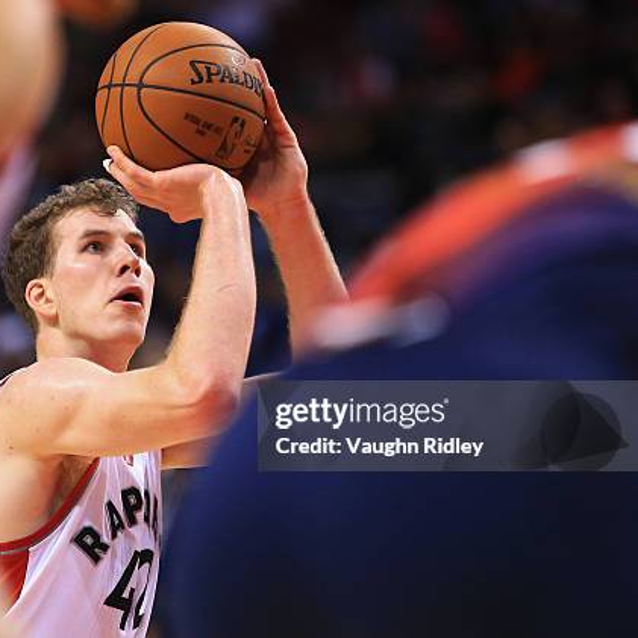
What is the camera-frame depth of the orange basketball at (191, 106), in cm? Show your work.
Opposite edges: (95, 98), (263, 97)
Physical span parallel to the image plane ≈ 21.3 cm
Span in pixels = sqrt((263 - 95)^2 + (98 - 97)^2) = 168 px
Focal length ≈ 4840 px
Depth = focal length * physical span / span in pixels = 4840 * 21.3 / 168 = 613.6 cm
